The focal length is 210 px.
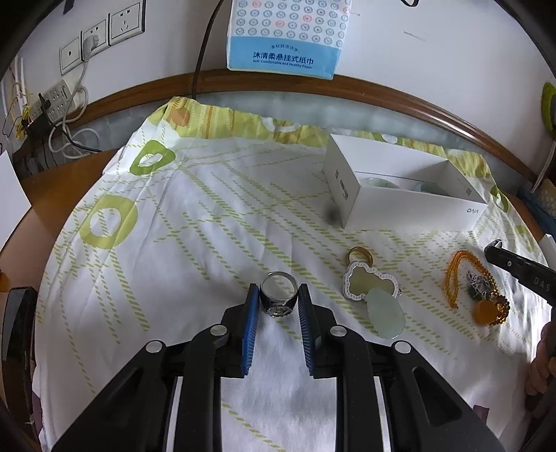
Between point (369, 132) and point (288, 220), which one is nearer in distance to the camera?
point (288, 220)

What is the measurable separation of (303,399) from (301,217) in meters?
0.138

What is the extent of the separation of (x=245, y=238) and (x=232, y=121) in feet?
0.744

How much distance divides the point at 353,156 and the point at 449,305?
7.17 inches

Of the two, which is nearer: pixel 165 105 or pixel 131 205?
pixel 131 205

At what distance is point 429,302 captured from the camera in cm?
13.0

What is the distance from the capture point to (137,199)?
178 millimetres

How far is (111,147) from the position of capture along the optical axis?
1.057 feet

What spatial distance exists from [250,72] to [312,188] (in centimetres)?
21.5

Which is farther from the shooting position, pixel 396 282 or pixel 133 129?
pixel 133 129

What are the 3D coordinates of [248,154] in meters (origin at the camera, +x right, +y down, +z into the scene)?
(-0.036, -0.099, 0.245)

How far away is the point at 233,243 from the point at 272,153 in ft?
0.476

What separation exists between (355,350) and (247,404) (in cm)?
7.0

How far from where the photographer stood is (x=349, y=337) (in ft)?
0.228

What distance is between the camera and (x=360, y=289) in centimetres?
13.3

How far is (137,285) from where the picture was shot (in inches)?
4.94

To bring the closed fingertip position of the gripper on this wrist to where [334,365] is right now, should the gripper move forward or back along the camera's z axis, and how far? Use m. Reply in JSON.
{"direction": "back", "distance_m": 0.068}

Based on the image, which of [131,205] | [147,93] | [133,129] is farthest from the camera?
[133,129]

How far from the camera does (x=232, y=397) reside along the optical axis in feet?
0.289

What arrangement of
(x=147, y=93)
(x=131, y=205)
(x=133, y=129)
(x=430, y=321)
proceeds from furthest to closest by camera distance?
1. (x=133, y=129)
2. (x=147, y=93)
3. (x=131, y=205)
4. (x=430, y=321)

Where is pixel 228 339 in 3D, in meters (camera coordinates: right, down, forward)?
(-0.019, 0.039, 0.072)

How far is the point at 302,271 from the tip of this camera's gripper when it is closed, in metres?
0.025

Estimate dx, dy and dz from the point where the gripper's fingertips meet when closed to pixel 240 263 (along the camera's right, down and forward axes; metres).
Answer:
(-0.026, -0.015, 0.015)

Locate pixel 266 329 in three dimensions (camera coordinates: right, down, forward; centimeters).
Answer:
(-0.7, 5.5, 11.8)

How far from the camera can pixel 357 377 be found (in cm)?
5.0

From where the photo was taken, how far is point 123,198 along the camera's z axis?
0.571 ft

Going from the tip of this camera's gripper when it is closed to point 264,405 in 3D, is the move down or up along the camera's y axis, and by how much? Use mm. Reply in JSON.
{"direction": "down", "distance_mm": 55}
